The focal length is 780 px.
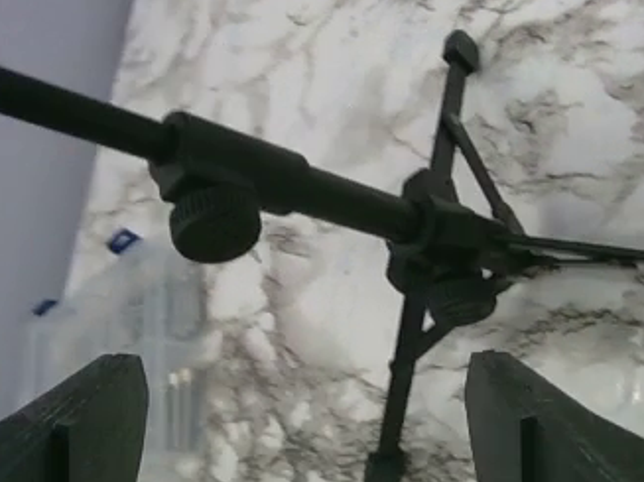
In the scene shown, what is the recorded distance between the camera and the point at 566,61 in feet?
0.986

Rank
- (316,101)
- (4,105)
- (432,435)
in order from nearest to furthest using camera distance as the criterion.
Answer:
(4,105), (432,435), (316,101)

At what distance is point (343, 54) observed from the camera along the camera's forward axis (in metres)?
0.417

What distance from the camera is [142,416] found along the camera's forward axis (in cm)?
14.5

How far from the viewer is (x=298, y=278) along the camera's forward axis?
404 millimetres

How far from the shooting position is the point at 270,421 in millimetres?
395

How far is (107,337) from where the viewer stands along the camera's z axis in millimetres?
507

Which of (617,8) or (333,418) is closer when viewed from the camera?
(617,8)

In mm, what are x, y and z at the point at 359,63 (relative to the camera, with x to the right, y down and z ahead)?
(20, -92, 404)

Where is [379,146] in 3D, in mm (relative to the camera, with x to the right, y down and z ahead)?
(28, -46, 377)

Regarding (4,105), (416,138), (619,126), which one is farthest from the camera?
(416,138)

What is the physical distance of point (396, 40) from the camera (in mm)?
385

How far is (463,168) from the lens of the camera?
0.327m

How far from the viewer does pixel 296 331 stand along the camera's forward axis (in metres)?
0.395

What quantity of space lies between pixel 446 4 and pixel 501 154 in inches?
3.50

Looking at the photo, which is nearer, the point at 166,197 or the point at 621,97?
the point at 166,197

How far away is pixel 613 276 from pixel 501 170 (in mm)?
71

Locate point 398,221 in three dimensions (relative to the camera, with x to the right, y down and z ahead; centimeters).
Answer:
(2.3, -0.6, 23.5)

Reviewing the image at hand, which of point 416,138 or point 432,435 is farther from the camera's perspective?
point 416,138

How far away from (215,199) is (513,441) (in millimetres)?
100

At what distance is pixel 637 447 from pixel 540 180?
8.47 inches

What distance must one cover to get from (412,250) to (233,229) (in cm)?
7.3

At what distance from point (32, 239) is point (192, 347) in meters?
0.294
